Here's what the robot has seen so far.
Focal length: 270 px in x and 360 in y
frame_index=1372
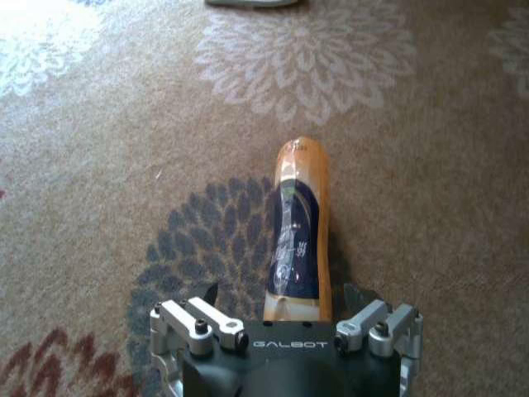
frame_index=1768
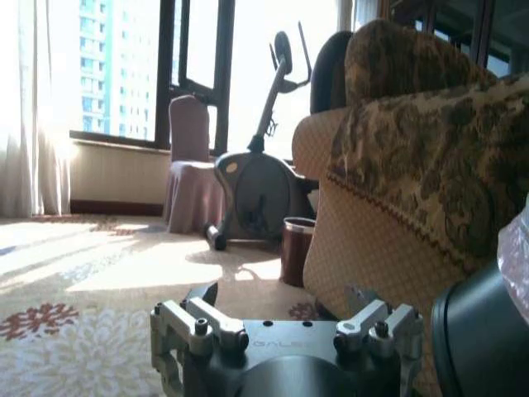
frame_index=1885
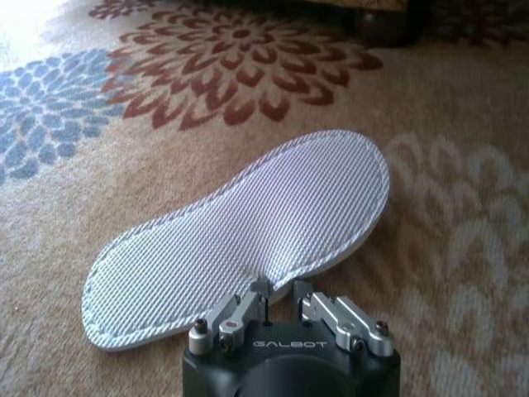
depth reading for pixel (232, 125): 0.373 m
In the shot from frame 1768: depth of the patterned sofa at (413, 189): 0.607 m
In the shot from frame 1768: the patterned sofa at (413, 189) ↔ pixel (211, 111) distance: 2.385 m
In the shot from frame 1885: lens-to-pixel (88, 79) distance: 0.502 m
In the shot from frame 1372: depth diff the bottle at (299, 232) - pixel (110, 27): -0.413 m
